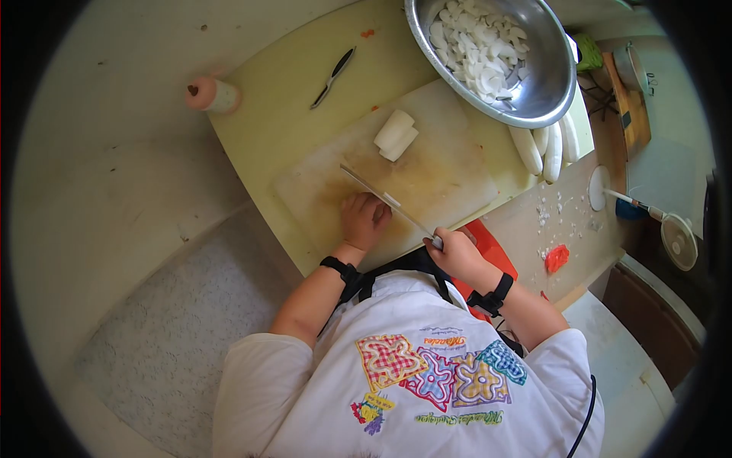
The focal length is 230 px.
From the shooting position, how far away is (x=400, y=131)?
15.91 inches

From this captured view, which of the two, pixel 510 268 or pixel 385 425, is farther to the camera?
pixel 510 268

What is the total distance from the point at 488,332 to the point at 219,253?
0.808 meters

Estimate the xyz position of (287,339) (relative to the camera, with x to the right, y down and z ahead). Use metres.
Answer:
(-0.112, 0.159, 0.298)

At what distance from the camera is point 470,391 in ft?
0.583

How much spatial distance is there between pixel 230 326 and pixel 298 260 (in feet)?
1.096

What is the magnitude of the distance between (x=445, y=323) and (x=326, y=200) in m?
0.334

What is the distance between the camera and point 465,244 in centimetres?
38.9

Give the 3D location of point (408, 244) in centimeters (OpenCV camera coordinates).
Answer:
(10.2, 3.6, 55.0)

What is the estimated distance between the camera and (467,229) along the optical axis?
1.005 meters

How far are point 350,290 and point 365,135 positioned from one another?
0.321m

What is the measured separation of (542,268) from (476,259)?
1.795m

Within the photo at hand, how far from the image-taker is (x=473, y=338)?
0.832 ft

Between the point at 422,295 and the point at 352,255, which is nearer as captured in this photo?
the point at 422,295

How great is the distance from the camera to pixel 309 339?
1.142 ft

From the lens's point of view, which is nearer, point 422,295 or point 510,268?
point 422,295

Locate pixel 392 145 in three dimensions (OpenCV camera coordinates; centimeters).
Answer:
(5.1, -16.0, 42.3)

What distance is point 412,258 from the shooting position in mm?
562

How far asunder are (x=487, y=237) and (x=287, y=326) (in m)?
0.938

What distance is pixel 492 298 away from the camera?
13.85 inches

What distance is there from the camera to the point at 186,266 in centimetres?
52.7

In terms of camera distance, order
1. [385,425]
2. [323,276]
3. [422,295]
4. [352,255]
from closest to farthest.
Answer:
[385,425] < [422,295] < [323,276] < [352,255]

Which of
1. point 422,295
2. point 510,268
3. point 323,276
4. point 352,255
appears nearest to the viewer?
point 422,295
